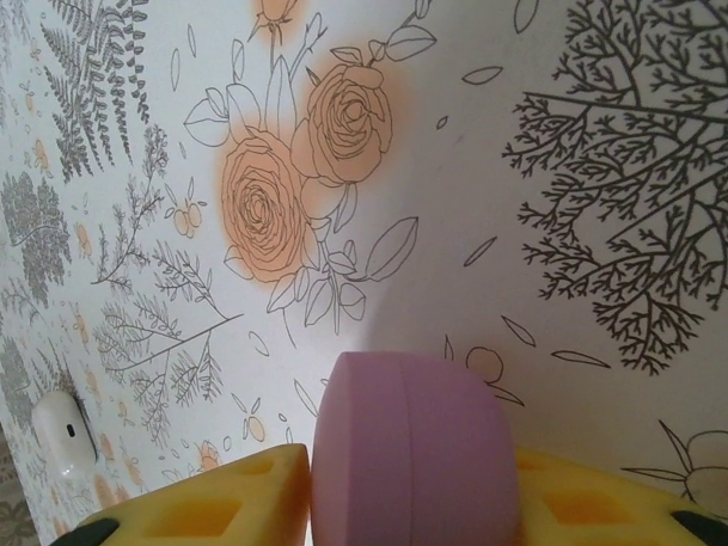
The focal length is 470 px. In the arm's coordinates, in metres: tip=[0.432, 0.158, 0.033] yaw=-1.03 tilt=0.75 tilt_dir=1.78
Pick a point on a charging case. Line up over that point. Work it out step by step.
Charging case: at (413, 466)
Going straight down, the gripper lands at: (391, 464)
Gap right in the image ≈ 0.018 m
Gap up in the image ≈ 0.016 m
Image right, in the arm's axes = (cos(yaw), sin(yaw)) = (cos(-1.03), sin(-1.03)) = (0.515, -0.857)
Image up, in the arm's axes = (-sin(yaw), cos(yaw)) = (0.857, 0.515)
Move = gap right * image right + gap up * image up = 0.018 * (0.515, -0.857) + 0.016 * (0.857, 0.515) = (0.023, -0.007) m
New position = tip + move = (0.432, 0.158) + (0.023, -0.007) = (0.455, 0.151) m
Length of the move = sqrt(0.023^2 + (-0.007)^2) = 0.024 m
Lined up before the move (within 0.02 m)? 0.024 >= 0.02, so no
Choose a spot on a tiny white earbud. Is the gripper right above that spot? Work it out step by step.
Tiny white earbud: at (62, 436)
Going straight down, the gripper lands at: (391, 464)
Gap right in the image ≈ -0.276 m
Gap up in the image ≈ -0.097 m, after correcting for the viewing angle (in raw pixels, the point is above the landing spot)
Image right, in the arm's axes = (cos(yaw), sin(yaw)) = (cos(-1.03), sin(-1.03)) = (0.515, -0.857)
Image up, in the arm's axes = (-sin(yaw), cos(yaw)) = (0.857, 0.515)
Move = gap right * image right + gap up * image up = -0.276 * (0.515, -0.857) + (-0.097) * (0.857, 0.515) = (-0.225, 0.187) m
New position = tip + move = (0.432, 0.158) + (-0.225, 0.187) = (0.207, 0.345) m
Length of the move = sqrt((-0.225)^2 + 0.187^2) = 0.293 m
Lined up (within 0.02 m)? 0.293 >= 0.02, so no
